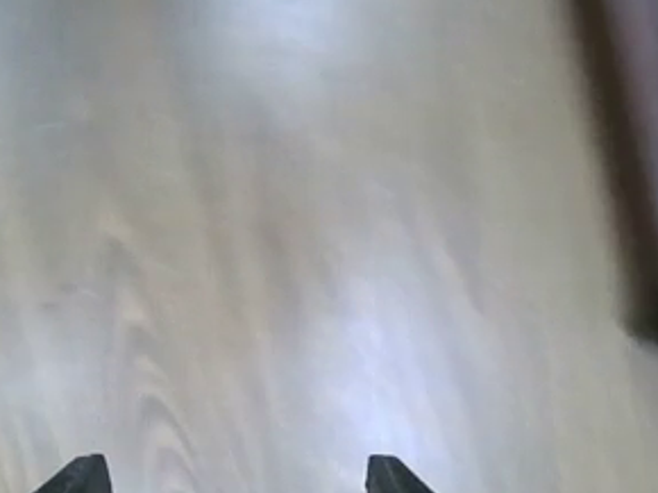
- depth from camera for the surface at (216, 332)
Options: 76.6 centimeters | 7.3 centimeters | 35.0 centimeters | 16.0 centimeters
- 35.0 centimeters
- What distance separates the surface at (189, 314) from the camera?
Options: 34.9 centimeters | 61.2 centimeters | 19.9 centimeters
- 34.9 centimeters
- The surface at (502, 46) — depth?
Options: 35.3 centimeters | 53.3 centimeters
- 35.3 centimeters
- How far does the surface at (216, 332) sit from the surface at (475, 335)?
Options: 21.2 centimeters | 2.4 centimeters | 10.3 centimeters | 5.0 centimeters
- 10.3 centimeters
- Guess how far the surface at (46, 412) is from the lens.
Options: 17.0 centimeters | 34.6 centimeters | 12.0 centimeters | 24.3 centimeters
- 34.6 centimeters
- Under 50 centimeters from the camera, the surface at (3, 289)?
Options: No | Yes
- Yes
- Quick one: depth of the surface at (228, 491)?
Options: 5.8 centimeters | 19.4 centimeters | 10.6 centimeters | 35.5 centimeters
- 35.5 centimeters
